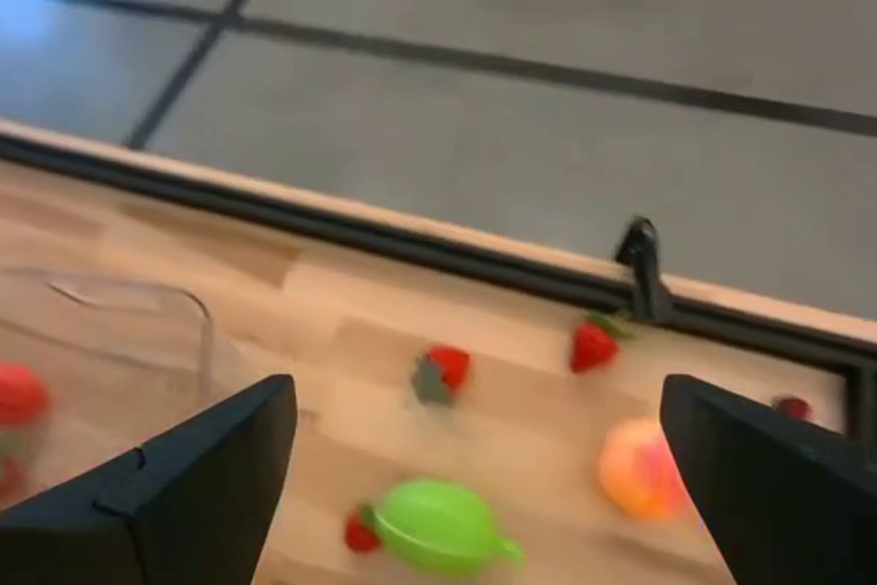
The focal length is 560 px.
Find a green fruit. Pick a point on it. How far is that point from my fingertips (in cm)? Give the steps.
Where the fingertips would meet: at (496, 399), depth ≈ 10.9 cm
Green fruit: at (435, 528), depth ≈ 30.3 cm
Ahead = object depth - fingertip depth = 30.3 - 10.9 = 19.4 cm
Right of the fingertips ≈ -1.4 cm
Down from the fingertips ≈ 10.4 cm
Distance = √(ahead² + right² + down²) = √(19.4² + (-1.4)² + 10.4²) = 22.1 cm
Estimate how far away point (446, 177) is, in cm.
151.7
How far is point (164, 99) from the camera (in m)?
1.76
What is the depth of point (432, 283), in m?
0.41
